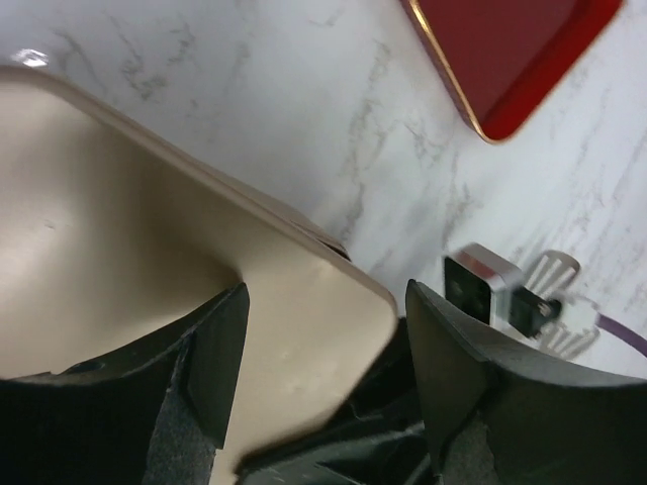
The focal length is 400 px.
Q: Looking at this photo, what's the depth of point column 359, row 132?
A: Around 24.4 cm.
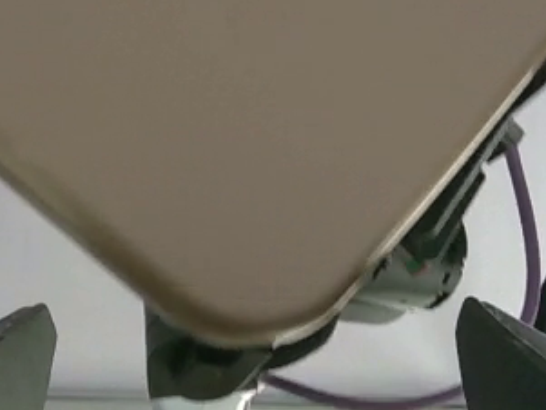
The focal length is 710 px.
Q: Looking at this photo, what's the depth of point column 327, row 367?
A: Around 95.7 cm.
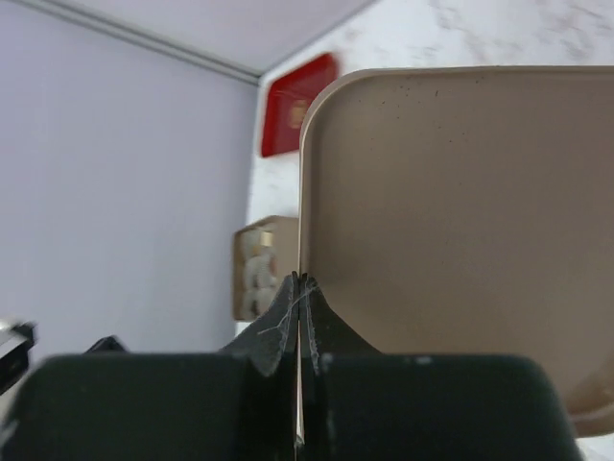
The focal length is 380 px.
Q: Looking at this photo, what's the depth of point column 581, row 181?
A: Around 14.9 cm.
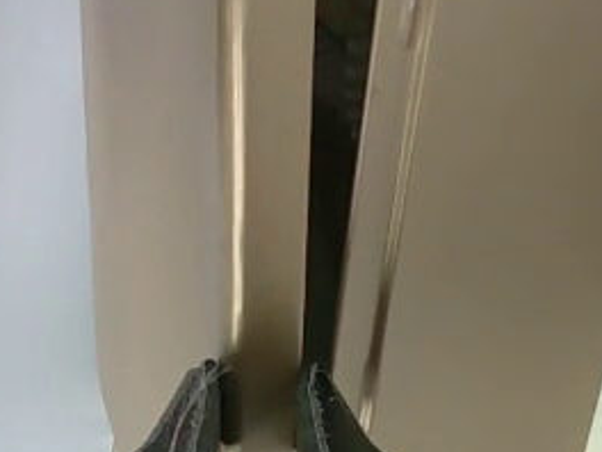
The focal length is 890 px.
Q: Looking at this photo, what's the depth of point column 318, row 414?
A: Around 11.7 cm.
